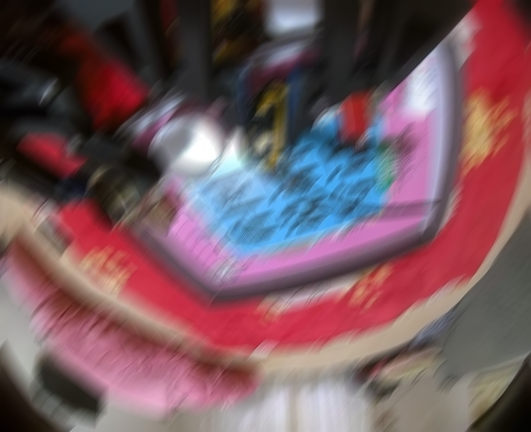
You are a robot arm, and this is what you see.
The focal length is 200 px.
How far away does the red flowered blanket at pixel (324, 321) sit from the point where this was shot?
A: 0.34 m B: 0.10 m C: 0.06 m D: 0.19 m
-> A
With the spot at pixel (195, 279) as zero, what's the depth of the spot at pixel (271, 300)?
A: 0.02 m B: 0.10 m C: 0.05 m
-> C
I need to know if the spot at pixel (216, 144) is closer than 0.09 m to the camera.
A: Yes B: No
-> B
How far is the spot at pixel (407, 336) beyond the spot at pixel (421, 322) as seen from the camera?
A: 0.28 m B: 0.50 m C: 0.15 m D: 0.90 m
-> C
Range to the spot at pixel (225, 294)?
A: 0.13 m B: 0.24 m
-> B
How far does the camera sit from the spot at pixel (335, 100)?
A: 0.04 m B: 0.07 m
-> B
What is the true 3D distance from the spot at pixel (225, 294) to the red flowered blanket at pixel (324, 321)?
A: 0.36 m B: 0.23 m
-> B
